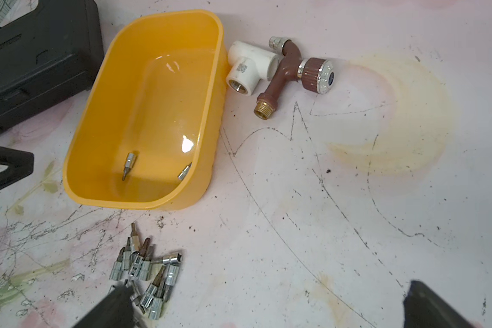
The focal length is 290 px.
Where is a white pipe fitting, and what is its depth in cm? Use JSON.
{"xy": [253, 62], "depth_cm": 36.3}
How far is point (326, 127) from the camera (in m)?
0.341
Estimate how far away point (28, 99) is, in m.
0.426
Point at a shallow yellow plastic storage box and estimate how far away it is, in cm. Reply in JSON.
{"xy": [153, 112], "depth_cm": 40.6}
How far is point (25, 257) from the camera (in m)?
0.360
